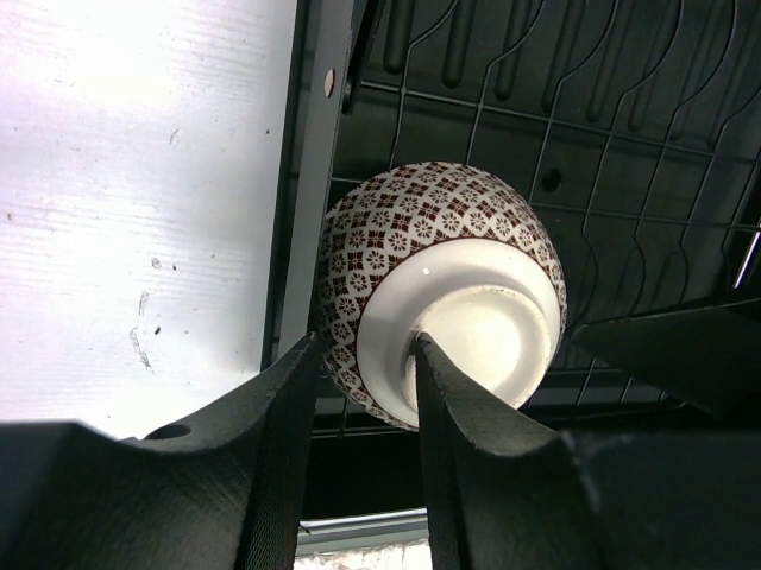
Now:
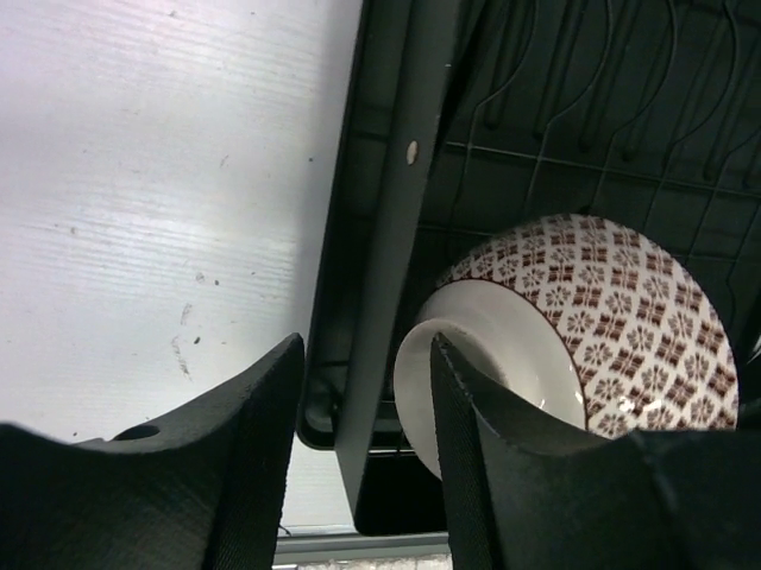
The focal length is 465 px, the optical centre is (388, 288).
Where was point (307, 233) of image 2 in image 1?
[268, 211]
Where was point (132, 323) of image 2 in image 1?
[84, 315]
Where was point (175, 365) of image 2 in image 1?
[135, 358]
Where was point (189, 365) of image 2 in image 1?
[151, 357]
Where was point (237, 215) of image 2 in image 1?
[191, 194]
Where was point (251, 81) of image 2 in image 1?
[197, 47]
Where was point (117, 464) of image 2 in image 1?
on the gripper
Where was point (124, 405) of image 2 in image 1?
[82, 404]
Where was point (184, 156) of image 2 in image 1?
[129, 131]
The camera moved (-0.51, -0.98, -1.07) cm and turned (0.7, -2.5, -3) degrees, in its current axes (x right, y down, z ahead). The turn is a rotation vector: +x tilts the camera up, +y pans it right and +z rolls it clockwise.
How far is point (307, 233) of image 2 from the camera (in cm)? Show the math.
In image 1: (268, 211)
Lens distortion: small
Without the rotation = (268, 211) rotated by (-0.7, 2.5, 3) degrees = (294, 212)
Disparity in y = 212 - 233 = -21 px
Pixels from centre = 212 - 288 = -76 px
Depth = (focal length × move down - pixels from centre × move ahead) / disparity = (465 × (-0.98) - (-76) × (-1.07)) / (-21) = (-455.7 - 81.32) / (-21) = -537.02 / (-21) = 25.6 cm
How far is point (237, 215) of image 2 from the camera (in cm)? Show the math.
In image 1: (191, 194)
Lens distortion: small
Without the rotation = (191, 194) rotated by (-0.7, 2.5, 3) degrees = (220, 192)
Disparity in y = 192 - 215 = -23 px
Pixels from centre = 192 - 288 = -96 px
Depth = (focal length × move down - pixels from centre × move ahead) / disparity = (465 × (-0.98) - (-96) × (-1.07)) / (-23) = (-455.7 - 102.72) / (-23) = -558.42 / (-23) = 24.3 cm
